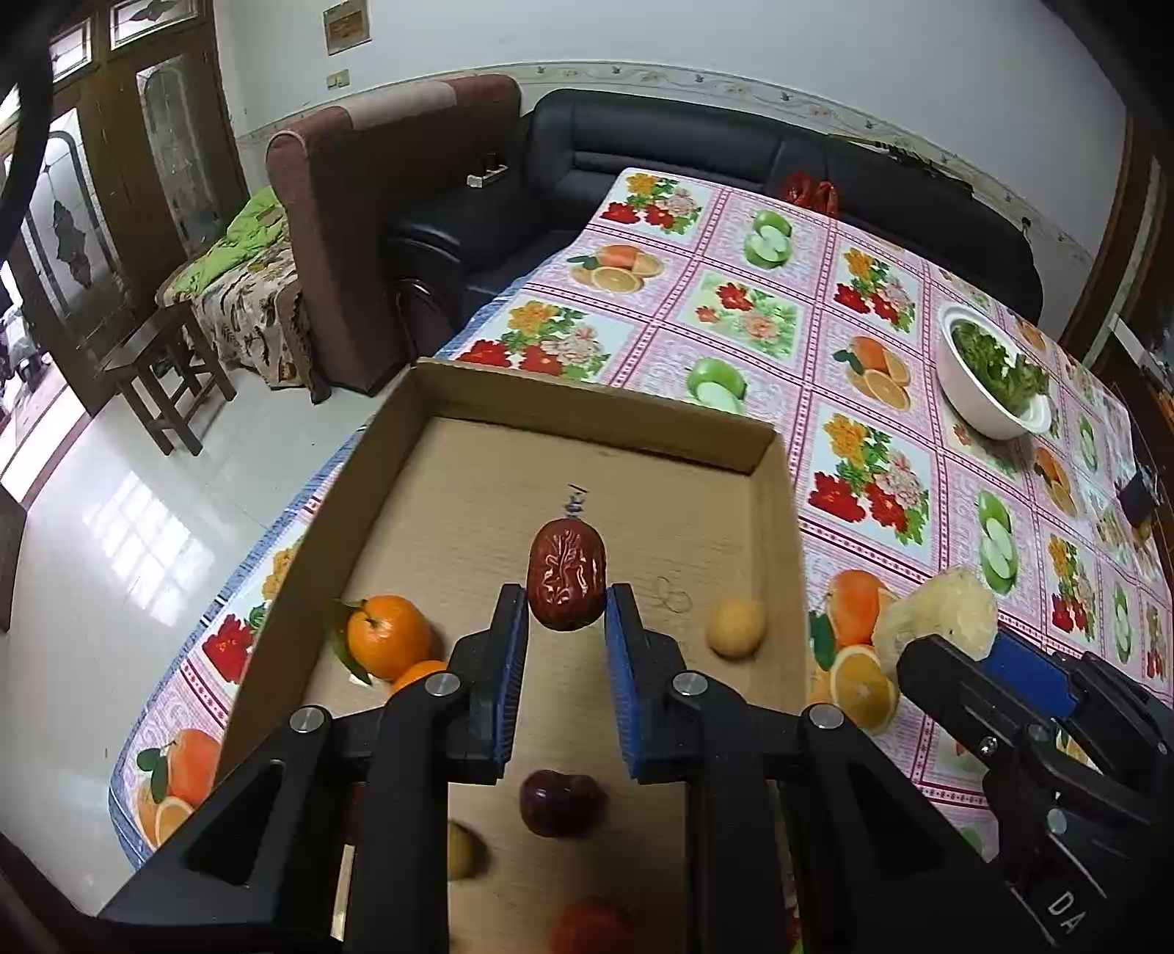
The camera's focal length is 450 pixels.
Suppose the brown armchair near (352, 164) stays put and the wrinkled red date near (569, 561) gets nudged away from it. Seen from the camera, does the wrinkled red date near (569, 561) slide left or right?
(A) left
(B) right
(B)
Swinging the camera to the right, is the brown armchair near (352, 164) lost from view earlier or later than the middle of the current shot?
(A) later
(B) earlier
(B)
Which side of the photo, top or bottom, should a crop start from so that the brown armchair near (352, 164) disappears before the wrinkled red date near (569, 561)?
(A) bottom
(B) top
(B)
